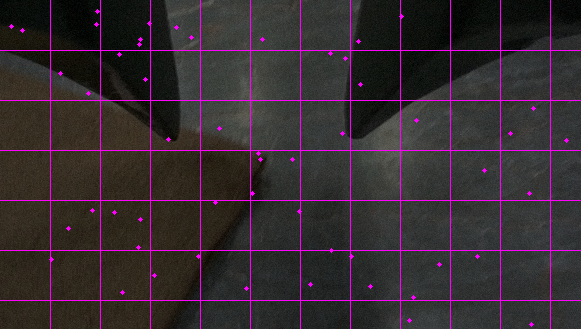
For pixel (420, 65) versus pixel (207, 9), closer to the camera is pixel (420, 65).
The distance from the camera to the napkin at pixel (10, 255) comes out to 0.135 metres.
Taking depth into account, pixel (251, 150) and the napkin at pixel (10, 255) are 0.092 metres apart.
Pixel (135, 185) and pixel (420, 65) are 0.110 metres apart.
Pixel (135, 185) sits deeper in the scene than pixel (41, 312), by 0.033 metres.
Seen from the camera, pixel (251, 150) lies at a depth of 0.168 metres.
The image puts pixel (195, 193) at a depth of 0.153 metres.
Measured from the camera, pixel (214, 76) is 0.200 metres away.
